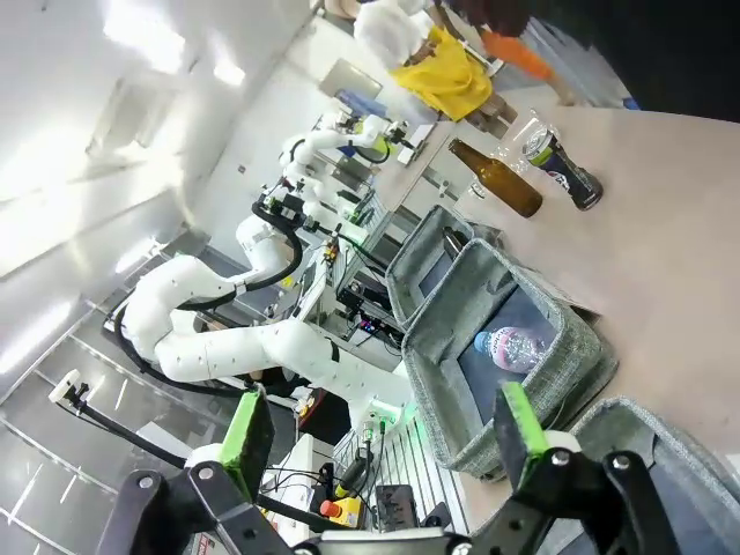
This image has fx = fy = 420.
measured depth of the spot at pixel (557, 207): 0.7 meters
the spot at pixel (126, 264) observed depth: 3.5 meters
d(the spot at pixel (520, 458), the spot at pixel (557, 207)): 0.6 meters
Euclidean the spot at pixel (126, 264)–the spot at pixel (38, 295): 1.3 meters
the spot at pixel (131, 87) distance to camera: 2.3 meters
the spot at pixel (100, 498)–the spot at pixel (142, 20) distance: 3.1 meters
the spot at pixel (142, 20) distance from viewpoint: 2.0 meters
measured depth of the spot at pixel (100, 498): 2.1 meters
